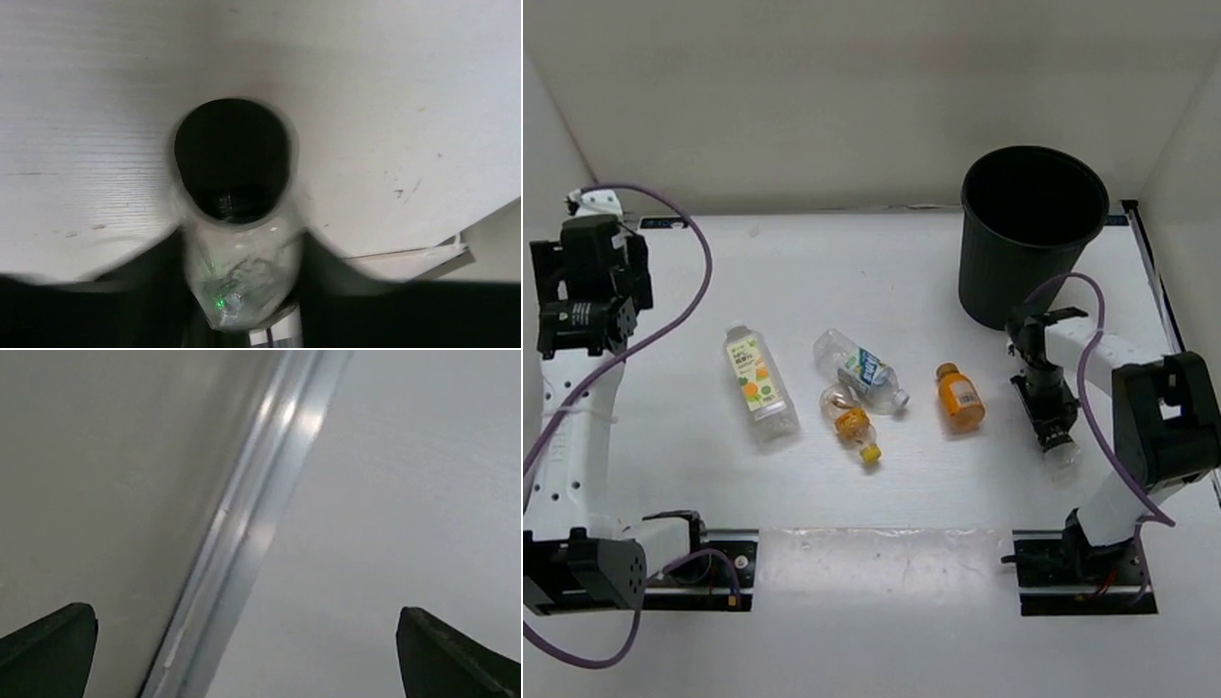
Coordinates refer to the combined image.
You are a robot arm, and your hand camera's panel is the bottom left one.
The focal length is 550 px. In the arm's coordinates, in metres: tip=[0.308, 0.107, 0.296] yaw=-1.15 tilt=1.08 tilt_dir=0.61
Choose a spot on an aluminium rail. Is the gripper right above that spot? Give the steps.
Aluminium rail: at (273, 482)
Spot straight below the gripper: (388, 636)
Error right in the picture ~ -0.101 m
Error up in the picture ~ 0.139 m
Picture right, in the arm's axes = (cos(yaw), sin(yaw)) = (cos(-1.15), sin(-1.15)) = (0.408, -0.913)
Picture up, in the arm's axes = (-sin(yaw), cos(yaw)) = (0.913, 0.408)
Move = error right * picture right + error up * picture up = -0.101 * (0.408, -0.913) + 0.139 * (0.913, 0.408) = (0.086, 0.149) m
Goal = tip + move = (0.308, 0.107) + (0.086, 0.149) = (0.394, 0.256) m
Length of the move = sqrt(0.086**2 + 0.149**2) = 0.172 m
Lined up (within 0.02 m)? 0.172 >= 0.02, so no
